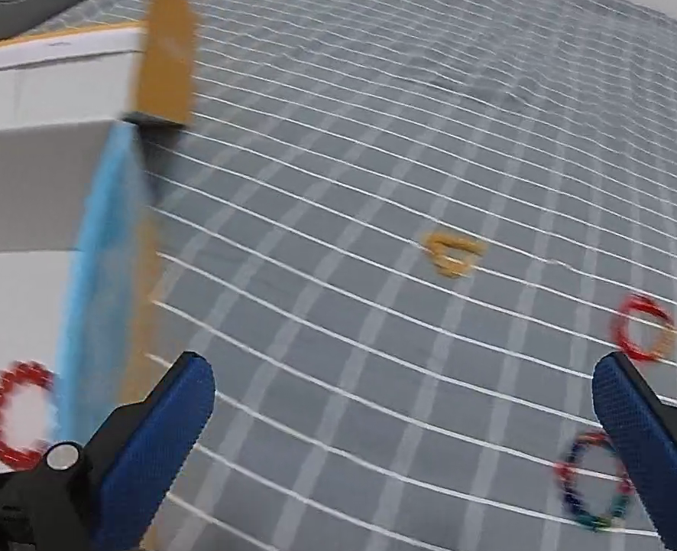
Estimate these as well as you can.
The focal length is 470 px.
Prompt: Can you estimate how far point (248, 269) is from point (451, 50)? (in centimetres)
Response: about 52.3 centimetres

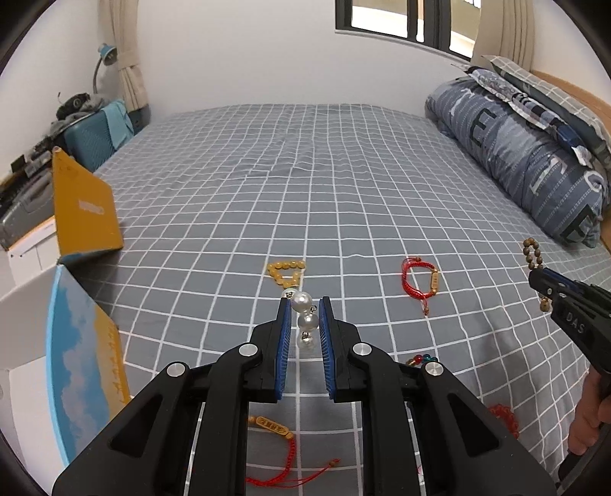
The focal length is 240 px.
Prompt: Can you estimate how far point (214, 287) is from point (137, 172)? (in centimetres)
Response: about 59.3 centimetres

